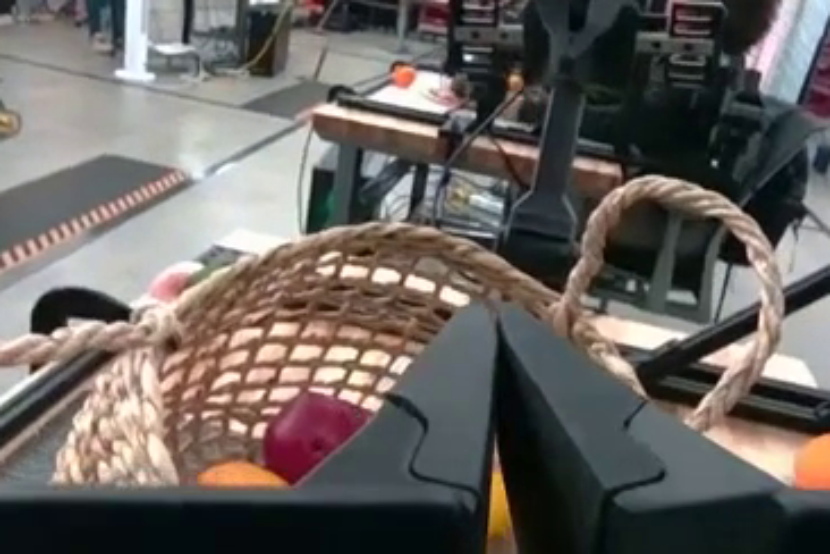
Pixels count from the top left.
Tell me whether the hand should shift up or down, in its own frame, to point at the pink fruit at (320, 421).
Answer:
down
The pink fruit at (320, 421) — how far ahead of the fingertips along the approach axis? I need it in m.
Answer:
about 0.334 meters
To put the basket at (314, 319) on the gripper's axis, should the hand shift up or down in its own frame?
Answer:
down
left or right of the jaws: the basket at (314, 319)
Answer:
left
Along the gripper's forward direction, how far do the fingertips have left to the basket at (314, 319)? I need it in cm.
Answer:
about 35.9 centimeters
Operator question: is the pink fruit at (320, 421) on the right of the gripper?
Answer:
nope
